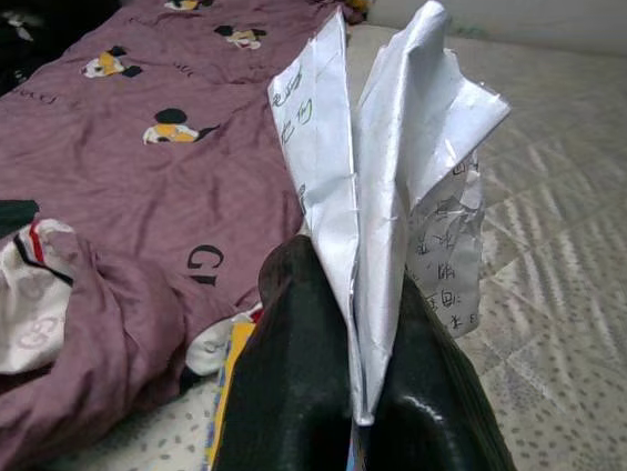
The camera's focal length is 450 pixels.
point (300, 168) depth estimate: 0.09 m
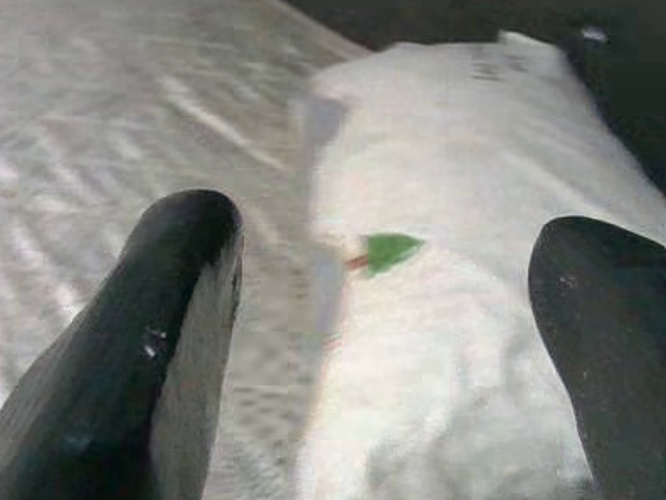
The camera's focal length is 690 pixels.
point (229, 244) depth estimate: 0.10 m
